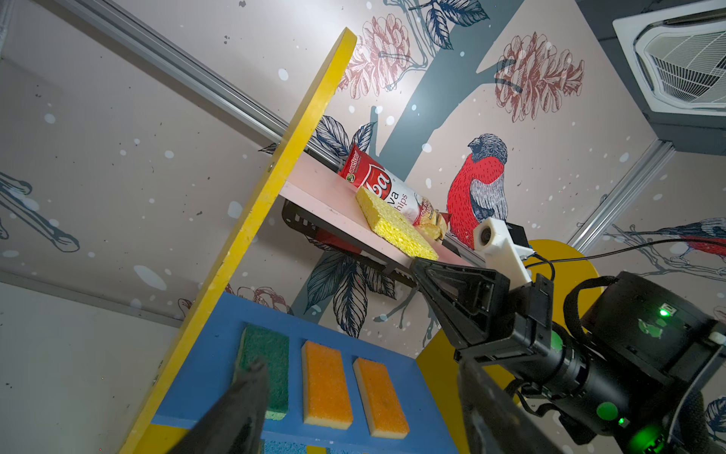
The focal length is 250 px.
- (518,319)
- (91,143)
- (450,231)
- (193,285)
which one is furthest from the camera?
(450,231)

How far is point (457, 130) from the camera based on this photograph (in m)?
0.56

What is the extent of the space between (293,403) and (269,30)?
52.5 cm

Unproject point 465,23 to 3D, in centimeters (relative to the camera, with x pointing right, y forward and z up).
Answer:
(19.9, 48.7, 35.3)

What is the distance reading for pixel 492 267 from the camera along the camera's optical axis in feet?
0.92

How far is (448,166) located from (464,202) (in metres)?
0.10

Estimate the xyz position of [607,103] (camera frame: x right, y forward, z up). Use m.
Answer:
(0.608, 0.628, 0.272)

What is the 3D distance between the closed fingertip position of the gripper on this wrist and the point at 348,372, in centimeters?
42.1

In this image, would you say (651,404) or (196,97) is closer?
(651,404)

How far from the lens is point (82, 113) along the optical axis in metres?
0.38

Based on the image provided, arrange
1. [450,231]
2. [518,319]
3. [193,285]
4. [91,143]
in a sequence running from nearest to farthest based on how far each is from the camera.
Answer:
1. [518,319]
2. [91,143]
3. [193,285]
4. [450,231]

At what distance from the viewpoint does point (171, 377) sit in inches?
9.86

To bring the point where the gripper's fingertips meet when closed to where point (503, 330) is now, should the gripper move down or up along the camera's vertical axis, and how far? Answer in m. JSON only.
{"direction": "down", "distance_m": 0.027}

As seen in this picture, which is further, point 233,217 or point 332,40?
point 233,217

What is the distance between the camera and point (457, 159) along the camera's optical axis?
59.0cm

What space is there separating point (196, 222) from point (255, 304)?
0.19m

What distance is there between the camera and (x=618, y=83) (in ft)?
2.01

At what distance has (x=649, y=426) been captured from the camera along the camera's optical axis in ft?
0.63

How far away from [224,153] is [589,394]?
551 millimetres

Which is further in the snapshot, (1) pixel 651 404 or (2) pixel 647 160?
(2) pixel 647 160

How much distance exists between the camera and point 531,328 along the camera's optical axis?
189 millimetres

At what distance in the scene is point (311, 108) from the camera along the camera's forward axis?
0.19 m

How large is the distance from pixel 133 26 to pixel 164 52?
0.04 meters

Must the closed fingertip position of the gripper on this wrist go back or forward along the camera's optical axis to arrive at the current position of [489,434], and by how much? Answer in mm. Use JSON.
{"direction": "back", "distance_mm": 21}

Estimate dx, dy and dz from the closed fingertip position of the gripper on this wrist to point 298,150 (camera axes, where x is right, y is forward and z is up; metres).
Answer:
(-0.048, 0.102, 0.102)

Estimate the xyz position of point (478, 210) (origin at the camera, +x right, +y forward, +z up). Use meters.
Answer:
(0.301, 0.657, 0.027)

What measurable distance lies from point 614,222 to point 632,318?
72.6 cm
